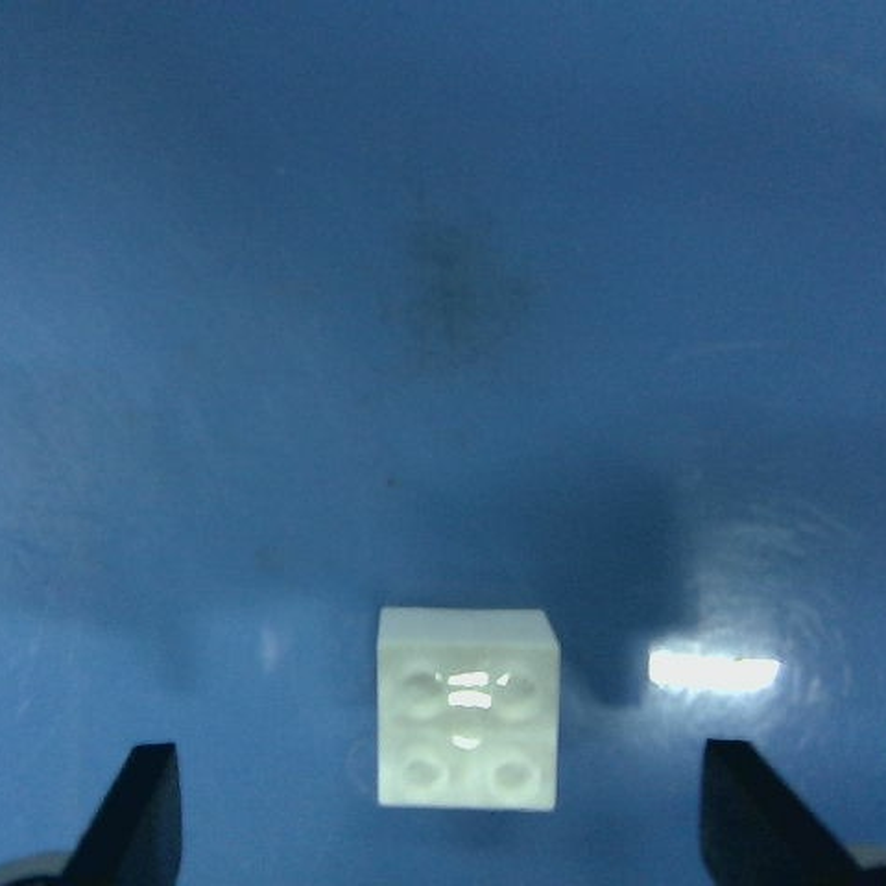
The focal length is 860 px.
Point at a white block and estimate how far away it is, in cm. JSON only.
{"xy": [466, 674], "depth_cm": 15.3}
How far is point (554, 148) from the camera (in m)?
0.157
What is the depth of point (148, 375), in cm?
16.8
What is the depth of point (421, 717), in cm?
15.5
